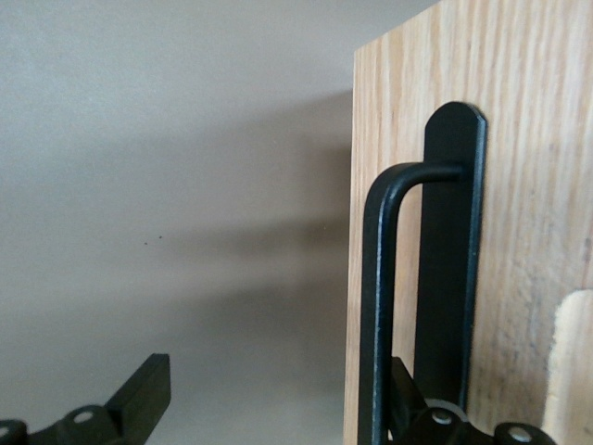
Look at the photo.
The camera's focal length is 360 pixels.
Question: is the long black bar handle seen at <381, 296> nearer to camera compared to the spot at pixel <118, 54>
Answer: Yes.

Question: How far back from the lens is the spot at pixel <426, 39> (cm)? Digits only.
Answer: 17

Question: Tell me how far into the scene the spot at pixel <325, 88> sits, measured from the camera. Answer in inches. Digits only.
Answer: 14

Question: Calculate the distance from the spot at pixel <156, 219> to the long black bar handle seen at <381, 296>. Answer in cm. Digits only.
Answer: 26

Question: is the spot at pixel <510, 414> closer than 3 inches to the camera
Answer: No.

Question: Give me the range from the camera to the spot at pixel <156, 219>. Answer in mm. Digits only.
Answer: 331

